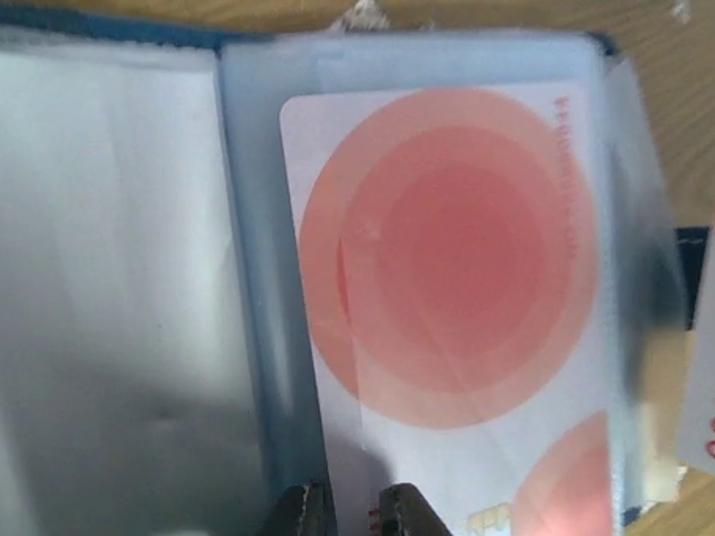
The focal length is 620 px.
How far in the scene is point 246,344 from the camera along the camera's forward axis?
9.0 cm

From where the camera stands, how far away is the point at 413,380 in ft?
0.306

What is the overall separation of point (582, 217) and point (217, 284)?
0.060 metres

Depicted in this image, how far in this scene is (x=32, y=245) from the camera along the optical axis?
0.079 meters

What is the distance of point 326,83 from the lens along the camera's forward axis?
87 millimetres

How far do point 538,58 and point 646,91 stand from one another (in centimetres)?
5.0

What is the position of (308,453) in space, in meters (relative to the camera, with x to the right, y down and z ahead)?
(-0.007, 0.028, 0.091)

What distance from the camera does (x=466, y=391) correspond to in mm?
97

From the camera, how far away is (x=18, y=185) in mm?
78

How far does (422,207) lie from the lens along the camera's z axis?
92 mm

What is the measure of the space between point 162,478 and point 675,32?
5.37 inches

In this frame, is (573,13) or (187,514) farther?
(573,13)

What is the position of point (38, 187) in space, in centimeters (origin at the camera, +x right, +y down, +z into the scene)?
(-4.1, -1.0, 7.9)

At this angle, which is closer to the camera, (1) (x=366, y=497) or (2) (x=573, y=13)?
(1) (x=366, y=497)

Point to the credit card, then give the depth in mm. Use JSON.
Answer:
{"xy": [452, 257], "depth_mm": 94}

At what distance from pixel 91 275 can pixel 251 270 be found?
0.022 meters

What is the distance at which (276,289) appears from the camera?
0.289 feet

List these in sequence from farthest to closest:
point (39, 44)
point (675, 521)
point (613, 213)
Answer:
point (675, 521)
point (613, 213)
point (39, 44)
